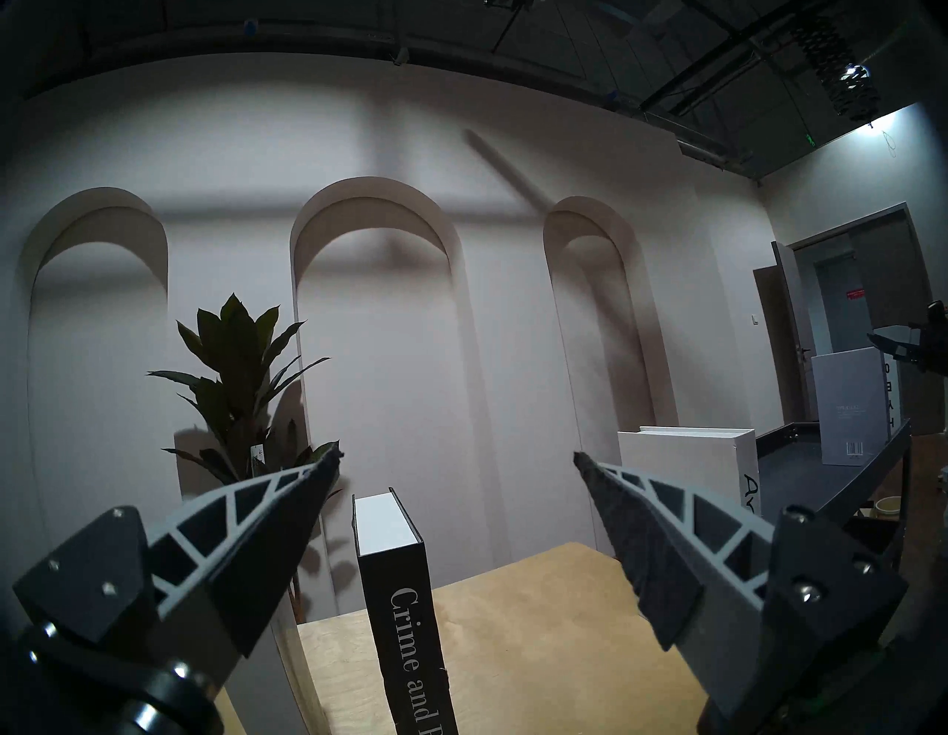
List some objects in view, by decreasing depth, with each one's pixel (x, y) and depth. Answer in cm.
grey door: [775, 308]; 320.0 cm
grey door: [804, 345]; 294.0 cm
green potted plant: [242, 349]; 109.1 cm
white book: [723, 462]; 33.4 cm
black book: [391, 555]; 20.4 cm

